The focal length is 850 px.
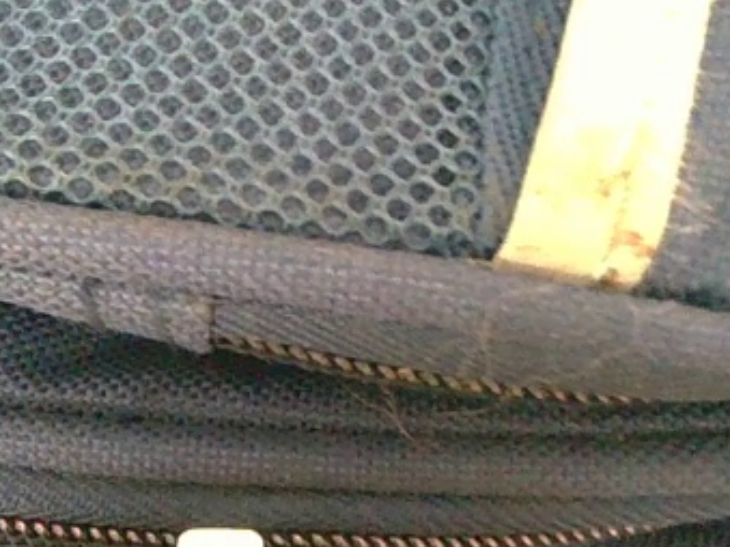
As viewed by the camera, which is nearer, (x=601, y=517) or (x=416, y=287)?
(x=416, y=287)

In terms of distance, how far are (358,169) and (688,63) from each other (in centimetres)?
2.7

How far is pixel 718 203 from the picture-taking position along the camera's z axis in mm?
67

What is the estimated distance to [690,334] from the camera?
2.53 inches

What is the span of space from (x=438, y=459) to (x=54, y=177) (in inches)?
1.63

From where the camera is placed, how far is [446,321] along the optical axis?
2.45 inches

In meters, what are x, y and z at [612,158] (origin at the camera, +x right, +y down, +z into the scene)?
(0.018, -0.008, 0.065)

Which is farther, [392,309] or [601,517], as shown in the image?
[601,517]

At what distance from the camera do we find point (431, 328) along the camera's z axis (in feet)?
0.205

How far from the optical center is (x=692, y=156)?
0.067 meters

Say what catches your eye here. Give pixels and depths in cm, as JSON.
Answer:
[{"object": "bag", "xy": [128, 20], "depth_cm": 6.5}]

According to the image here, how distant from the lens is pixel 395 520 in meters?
0.081

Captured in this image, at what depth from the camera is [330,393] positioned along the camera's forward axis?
0.074m

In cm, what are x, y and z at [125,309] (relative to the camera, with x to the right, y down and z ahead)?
(-1.8, 0.3, 6.1)

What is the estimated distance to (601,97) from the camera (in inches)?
2.61

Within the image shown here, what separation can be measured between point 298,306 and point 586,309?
21mm
